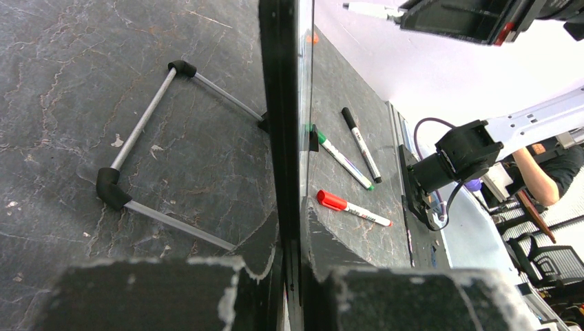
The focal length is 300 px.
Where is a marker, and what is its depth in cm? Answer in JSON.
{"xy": [346, 112], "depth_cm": 50.4}
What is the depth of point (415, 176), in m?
0.559
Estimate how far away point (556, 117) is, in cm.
46.2
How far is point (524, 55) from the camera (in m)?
0.690
